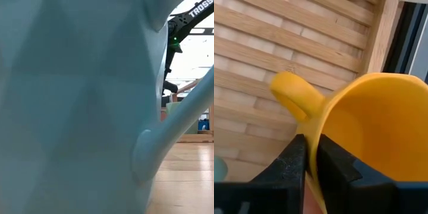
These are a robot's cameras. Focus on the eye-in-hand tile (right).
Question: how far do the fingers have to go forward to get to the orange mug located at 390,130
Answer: About 2.6cm, forward only.

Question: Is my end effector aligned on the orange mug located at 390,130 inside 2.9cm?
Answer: no

